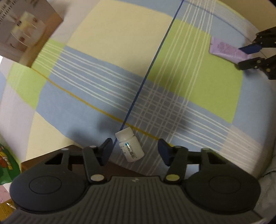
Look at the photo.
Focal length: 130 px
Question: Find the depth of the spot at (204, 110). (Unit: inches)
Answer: 7.2

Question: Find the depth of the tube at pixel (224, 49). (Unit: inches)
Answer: 6.9

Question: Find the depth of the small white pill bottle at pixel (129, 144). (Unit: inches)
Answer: 6.5

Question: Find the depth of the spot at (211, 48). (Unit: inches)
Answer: 7.3

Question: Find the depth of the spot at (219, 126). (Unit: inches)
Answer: 7.0

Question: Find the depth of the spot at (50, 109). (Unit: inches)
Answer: 7.8

